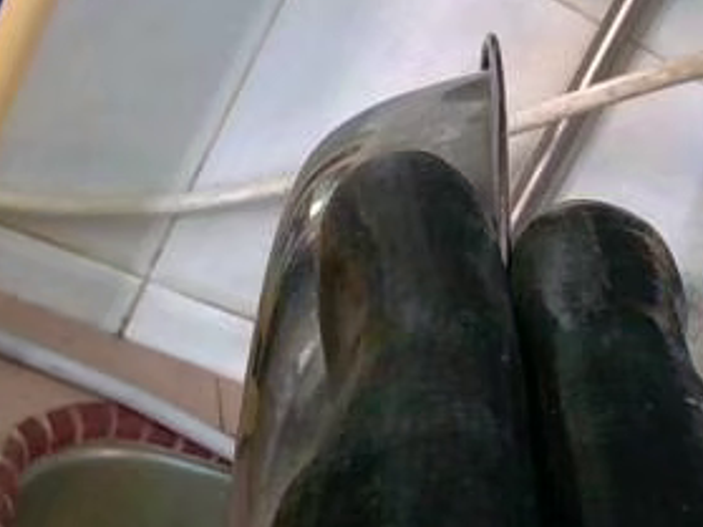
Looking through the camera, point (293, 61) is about 528 millimeters away.
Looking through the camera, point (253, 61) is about 523 millimeters away.
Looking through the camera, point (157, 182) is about 532 millimeters away.
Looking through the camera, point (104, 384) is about 488 millimeters away.
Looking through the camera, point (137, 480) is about 485 millimeters away.
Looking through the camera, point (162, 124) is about 523 millimeters away.
